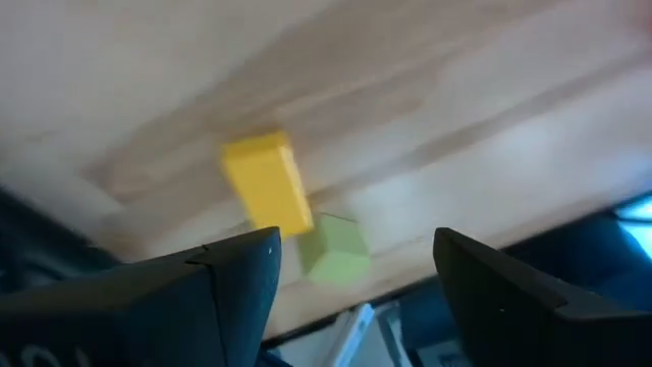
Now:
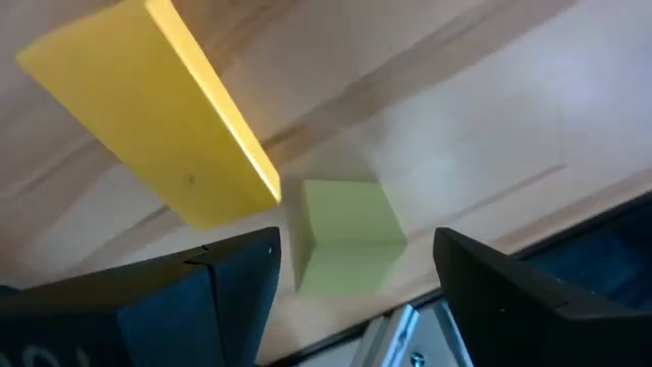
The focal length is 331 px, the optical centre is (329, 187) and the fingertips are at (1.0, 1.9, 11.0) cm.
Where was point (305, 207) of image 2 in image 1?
[321, 229]
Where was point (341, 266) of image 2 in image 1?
[340, 267]
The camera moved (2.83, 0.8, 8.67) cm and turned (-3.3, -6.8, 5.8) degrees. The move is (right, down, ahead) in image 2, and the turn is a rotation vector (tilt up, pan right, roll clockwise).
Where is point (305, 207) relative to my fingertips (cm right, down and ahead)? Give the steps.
Same point in image 1: (321, 229)
Lens distortion: small
Without the rotation = (321, 229) rotated by (3.3, 6.8, -5.8) degrees = (364, 209)
Disparity in x = 364 - 305 = 59 px
Pixels from centre = 364 - 329 = 35 px
Depth = (focal length * move right - pixels from centre * move ahead) / disparity = (331 * 2.83 - 35 * 8.67) / 59 = (936.73 - 303.45) / 59 = 633.28 / 59 = 10.7 cm
Right of the camera = (x - centre x) * depth / focal length = (305 - 329) * 10.7 / 331 = -0.8 cm
Down from the camera = (y - centre y) * depth / focal length = (207 - 187) * 10.7 / 331 = 0.6 cm
From the fingertips = (right, down, depth) - fingertips = (-0.8, 0.6, 10.7) - (1.0, 1.9, 11.0) = (-1.8, -1.3, -0.3) cm
Between the fingers? maybe
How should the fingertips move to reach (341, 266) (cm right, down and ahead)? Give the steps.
Same point in image 1: (340, 267)
Lens distortion: small
Without the rotation = (340, 267) rotated by (3.3, 6.8, -5.8) degrees = (386, 244)
Disparity in x = 386 - 341 = 45 px
Pixels from centre = 386 - 329 = 57 px
Depth = (focal length * move right - pixels from centre * move ahead) / disparity = (331 * 2.83 - 57 * 8.67) / 45 = (936.73 - 494.19) / 45 = 442.54 / 45 = 9.8 cm
Right of the camera = (x - centre x) * depth / focal length = (341 - 329) * 9.8 / 331 = 0.4 cm
Down from the camera = (y - centre y) * depth / focal length = (266 - 187) * 9.8 / 331 = 2.3 cm
From the fingertips = (right, down, depth) - fingertips = (0.4, 2.3, 9.8) - (1.0, 1.9, 11.0) = (-0.6, 0.4, -1.2) cm
Between the fingers? yes
